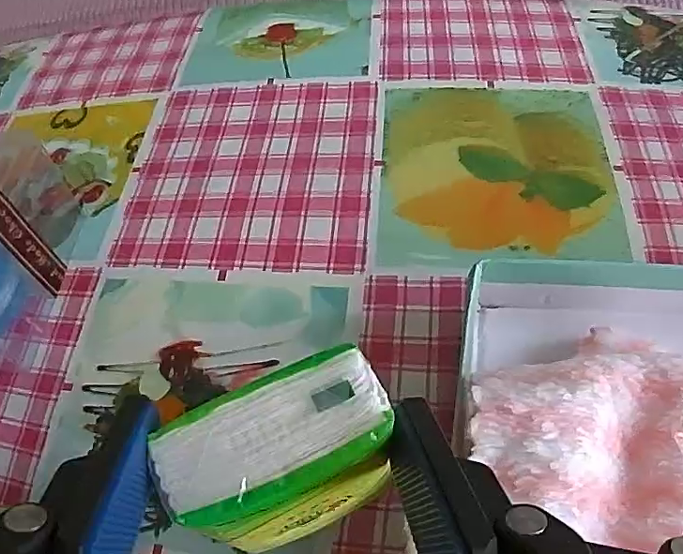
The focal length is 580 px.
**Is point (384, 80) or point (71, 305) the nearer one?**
point (71, 305)

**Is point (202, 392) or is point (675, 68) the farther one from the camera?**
point (675, 68)

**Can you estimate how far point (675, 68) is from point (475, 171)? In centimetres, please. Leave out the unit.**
15.8

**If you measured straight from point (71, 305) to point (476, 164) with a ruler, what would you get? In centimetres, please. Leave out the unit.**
20.1

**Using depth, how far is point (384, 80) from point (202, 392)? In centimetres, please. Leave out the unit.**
19.2

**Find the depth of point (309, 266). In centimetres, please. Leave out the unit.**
24.4

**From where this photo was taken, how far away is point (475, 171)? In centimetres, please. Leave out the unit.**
26.2

